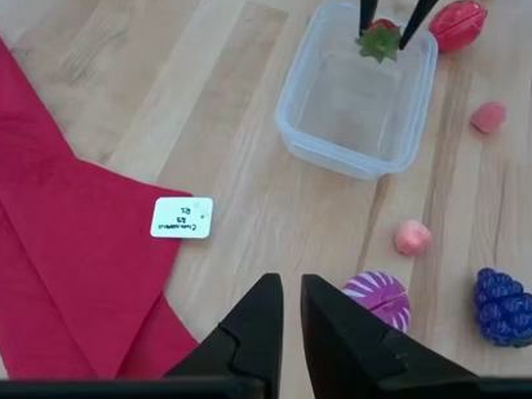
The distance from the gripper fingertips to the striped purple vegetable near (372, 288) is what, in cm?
The gap is 21.0 centimetres.

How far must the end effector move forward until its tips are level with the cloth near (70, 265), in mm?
The cloth near (70, 265) is 190 millimetres ahead.

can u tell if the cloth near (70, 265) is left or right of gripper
Left, I think.

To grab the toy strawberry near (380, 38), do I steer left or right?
Right, as far as I can tell.

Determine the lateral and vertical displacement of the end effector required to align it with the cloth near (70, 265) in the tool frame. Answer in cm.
The sideways and vertical offset from the gripper's axis to the cloth near (70, 265) is 15.3 centimetres left and 8.3 centimetres down.

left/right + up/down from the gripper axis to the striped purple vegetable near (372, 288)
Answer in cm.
Shift 7.4 centimetres right and 9.3 centimetres down.

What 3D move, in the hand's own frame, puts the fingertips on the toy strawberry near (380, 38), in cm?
Move the gripper 9.4 centimetres right, 8.3 centimetres up and 29.2 centimetres forward.

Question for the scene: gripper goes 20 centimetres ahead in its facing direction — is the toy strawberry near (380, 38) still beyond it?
yes

